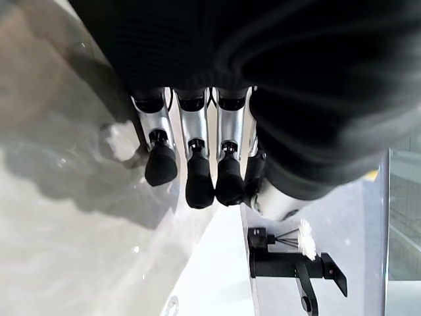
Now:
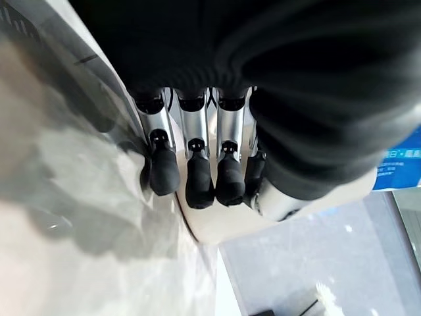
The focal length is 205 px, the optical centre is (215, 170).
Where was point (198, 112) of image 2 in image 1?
on the gripper
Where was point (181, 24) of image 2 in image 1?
on the gripper
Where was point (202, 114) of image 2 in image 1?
on the gripper
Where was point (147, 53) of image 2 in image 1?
on the gripper
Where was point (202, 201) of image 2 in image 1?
on the gripper
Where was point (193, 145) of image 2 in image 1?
on the gripper
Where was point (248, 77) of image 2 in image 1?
on the gripper
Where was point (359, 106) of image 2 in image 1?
on the gripper
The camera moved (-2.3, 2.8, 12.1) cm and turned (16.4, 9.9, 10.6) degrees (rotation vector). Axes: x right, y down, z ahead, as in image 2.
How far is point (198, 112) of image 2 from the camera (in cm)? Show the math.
In image 1: it moves with the camera, so can't triangulate
Depth by eye ≈ 12.2 cm
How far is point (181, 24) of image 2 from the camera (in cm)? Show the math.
In image 1: it moves with the camera, so can't triangulate
Depth by eye ≈ 5.1 cm
